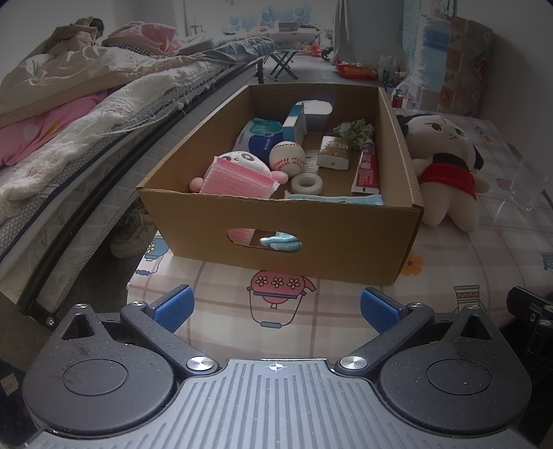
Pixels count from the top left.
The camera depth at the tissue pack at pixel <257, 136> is 43.3 centimetres.
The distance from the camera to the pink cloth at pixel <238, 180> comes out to 29.4 centimetres.
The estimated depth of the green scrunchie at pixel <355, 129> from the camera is 46.1 centimetres.
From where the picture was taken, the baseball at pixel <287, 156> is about 37.3 centimetres away.
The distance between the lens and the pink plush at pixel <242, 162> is 33.0 centimetres.
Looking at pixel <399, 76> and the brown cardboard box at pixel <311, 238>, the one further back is pixel <399, 76>.
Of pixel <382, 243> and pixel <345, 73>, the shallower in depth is pixel <382, 243>.
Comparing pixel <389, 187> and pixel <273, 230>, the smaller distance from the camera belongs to pixel <273, 230>.
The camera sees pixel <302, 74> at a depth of 222.9 centimetres.
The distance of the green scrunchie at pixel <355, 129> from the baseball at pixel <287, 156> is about 18.0 centimetres.
